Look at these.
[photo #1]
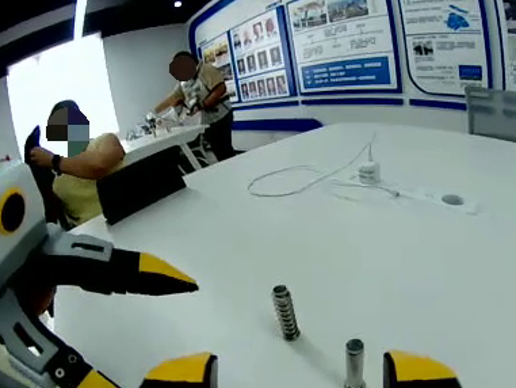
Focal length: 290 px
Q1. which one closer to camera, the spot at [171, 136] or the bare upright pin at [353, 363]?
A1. bare upright pin at [353, 363]

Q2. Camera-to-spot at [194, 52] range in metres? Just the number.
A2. 4.48

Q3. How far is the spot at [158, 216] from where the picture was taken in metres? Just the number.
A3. 0.59

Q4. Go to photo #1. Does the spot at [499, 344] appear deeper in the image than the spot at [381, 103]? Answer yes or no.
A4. no

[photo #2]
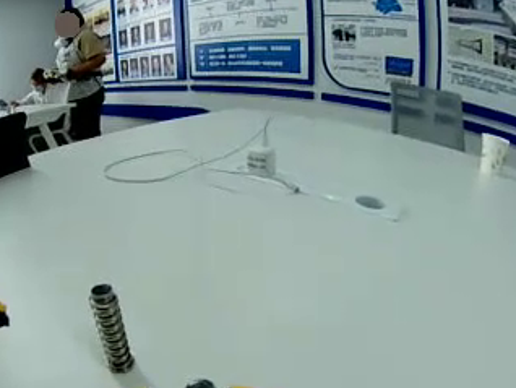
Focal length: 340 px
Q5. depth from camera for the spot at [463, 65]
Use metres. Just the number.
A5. 1.62

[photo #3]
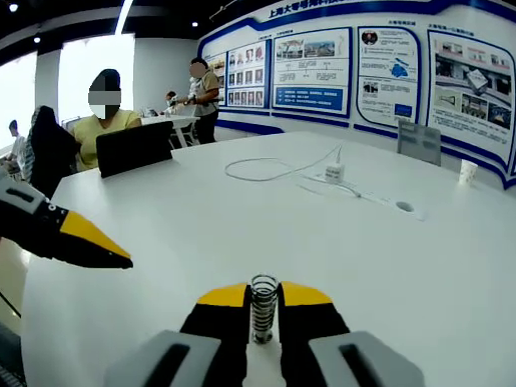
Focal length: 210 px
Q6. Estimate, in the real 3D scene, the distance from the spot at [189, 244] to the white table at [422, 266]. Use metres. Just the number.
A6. 0.30

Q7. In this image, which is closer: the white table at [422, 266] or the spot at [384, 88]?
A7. white table at [422, 266]

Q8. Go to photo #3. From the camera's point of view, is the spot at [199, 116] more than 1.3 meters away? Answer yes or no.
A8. yes

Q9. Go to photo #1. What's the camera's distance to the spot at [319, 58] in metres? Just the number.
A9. 2.56

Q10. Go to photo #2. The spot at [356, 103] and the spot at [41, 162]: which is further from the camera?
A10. spot at [356, 103]

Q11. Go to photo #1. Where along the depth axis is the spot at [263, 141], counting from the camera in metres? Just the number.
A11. 3.90

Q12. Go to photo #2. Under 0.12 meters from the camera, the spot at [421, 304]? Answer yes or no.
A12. no

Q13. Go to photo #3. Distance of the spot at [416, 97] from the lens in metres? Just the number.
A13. 1.38

